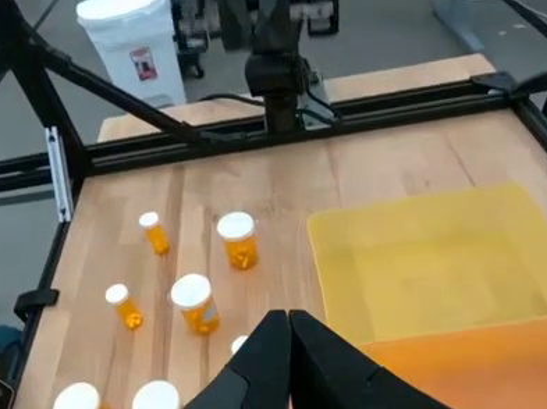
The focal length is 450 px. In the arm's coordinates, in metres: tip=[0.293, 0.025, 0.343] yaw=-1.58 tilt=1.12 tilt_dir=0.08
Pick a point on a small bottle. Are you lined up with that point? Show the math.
Small bottle: at (191, 290)
Going straight down, the gripper lands: below the picture
Error right in the picture: about -0.124 m
Error up in the picture: about 0.250 m
Picture right, in the arm's axes = (cos(yaw), sin(yaw)) = (cos(-1.58), sin(-1.58)) = (-0.009, -1.000)
Picture up, in the arm's axes = (-sin(yaw), cos(yaw)) = (1.000, -0.009)
Move = error right * picture right + error up * picture up = -0.124 * (-0.009, -1.000) + 0.250 * (1.000, -0.009) = (0.251, 0.122) m
Goal = tip + move = (0.293, 0.025) + (0.251, 0.122) = (0.544, 0.147) m
Distance to move = sqrt(0.251^2 + 0.122^2) = 0.279 m
Lined up (within 0.02 m)? 0.279 >= 0.02, so no
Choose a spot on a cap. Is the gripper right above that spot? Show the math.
Cap: at (157, 398)
Going straight down, the gripper lands: below the picture
Error right in the picture: about -0.148 m
Error up in the picture: about 0.127 m
Picture right, in the arm's axes = (cos(yaw), sin(yaw)) = (cos(-1.58), sin(-1.58)) = (-0.009, -1.000)
Picture up, in the arm's axes = (-sin(yaw), cos(yaw)) = (1.000, -0.009)
Move = error right * picture right + error up * picture up = -0.148 * (-0.009, -1.000) + 0.127 * (1.000, -0.009) = (0.128, 0.147) m
Goal = tip + move = (0.293, 0.025) + (0.128, 0.147) = (0.421, 0.172) m
Distance to move = sqrt(0.128^2 + 0.147^2) = 0.195 m
Lined up (within 0.02 m)? 0.195 >= 0.02, so no
